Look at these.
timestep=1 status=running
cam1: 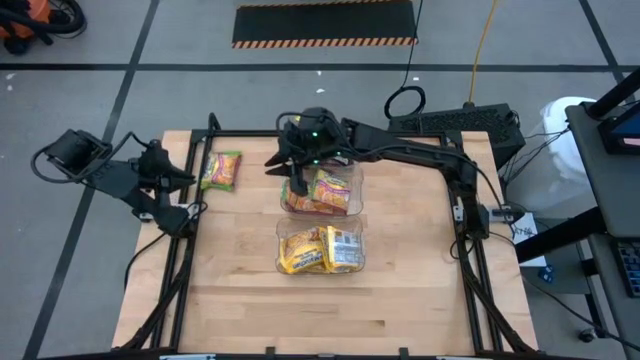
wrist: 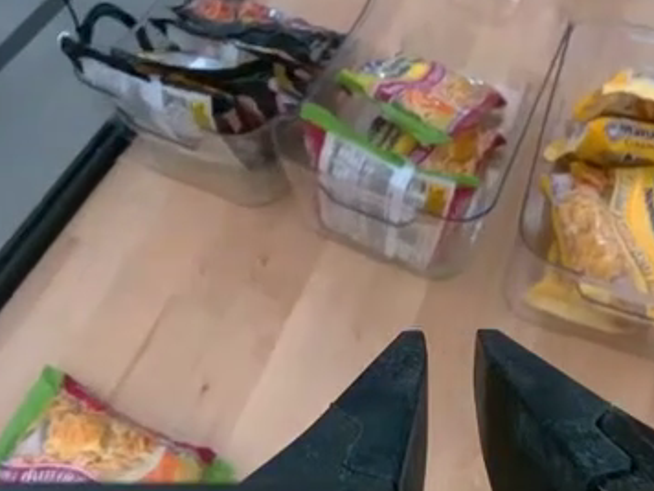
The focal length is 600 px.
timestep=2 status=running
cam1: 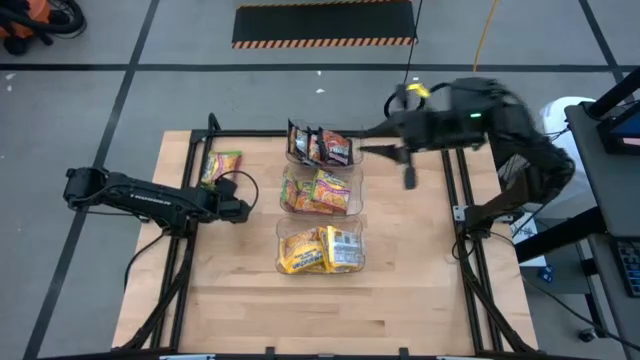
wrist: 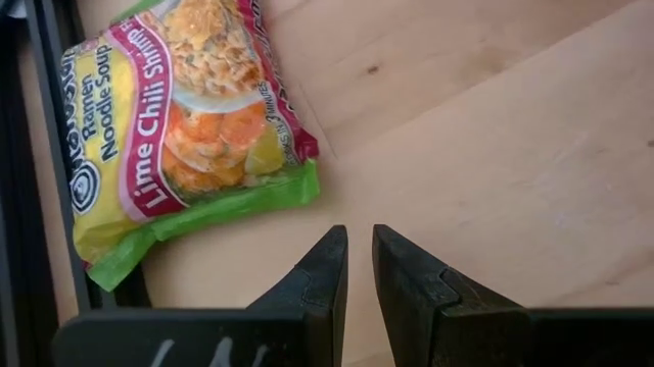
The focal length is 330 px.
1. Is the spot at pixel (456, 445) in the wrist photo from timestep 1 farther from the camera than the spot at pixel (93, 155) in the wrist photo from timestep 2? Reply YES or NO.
YES
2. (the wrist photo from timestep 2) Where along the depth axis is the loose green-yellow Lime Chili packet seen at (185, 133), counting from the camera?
roughly 13.1cm
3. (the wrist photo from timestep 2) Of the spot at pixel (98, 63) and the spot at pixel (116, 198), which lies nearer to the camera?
the spot at pixel (116, 198)
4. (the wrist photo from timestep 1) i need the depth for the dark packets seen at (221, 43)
roughly 45.3cm
